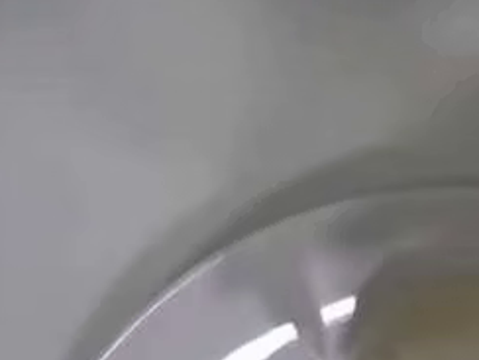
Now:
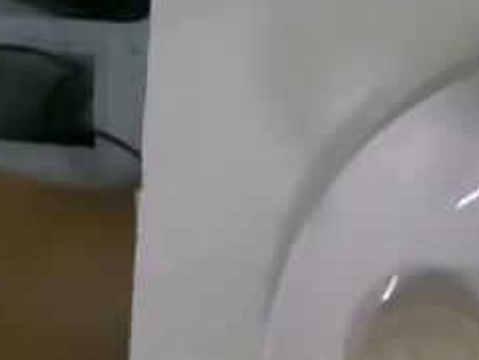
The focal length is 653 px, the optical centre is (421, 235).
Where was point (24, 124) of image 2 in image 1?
out of view
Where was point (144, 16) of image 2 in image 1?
hidden
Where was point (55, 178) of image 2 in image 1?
out of view
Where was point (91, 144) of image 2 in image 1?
out of view
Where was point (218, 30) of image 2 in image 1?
out of view
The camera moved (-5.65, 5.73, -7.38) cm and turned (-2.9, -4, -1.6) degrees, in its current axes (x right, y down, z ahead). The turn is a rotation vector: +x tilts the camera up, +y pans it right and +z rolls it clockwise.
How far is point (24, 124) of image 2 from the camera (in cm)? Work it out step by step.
Match in image 1: out of view, so can't triangulate
Depth ≈ 88.1 cm
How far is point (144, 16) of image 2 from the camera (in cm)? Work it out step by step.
Match in image 1: hidden, so can't triangulate
Depth ≈ 86.6 cm
